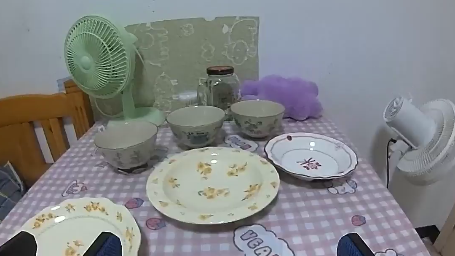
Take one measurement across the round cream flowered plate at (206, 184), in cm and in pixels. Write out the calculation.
True size ~ 20.2 cm
Edge pixels: (146, 185), (279, 185)
Apparent size = 279 - 146 = 133 px
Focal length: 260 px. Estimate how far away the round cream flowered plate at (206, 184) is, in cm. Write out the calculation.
Distance from the camera = focal length * true size / apparent size = 260 * 20.2 / 133 = 39.5 cm
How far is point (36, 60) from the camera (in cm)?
68.8
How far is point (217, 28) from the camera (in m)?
0.67
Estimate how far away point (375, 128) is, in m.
0.81
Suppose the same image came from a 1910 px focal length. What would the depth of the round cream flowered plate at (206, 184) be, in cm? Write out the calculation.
Distance from the camera = focal length * true size / apparent size = 1910 * 20.2 / 133 = 290.1 cm
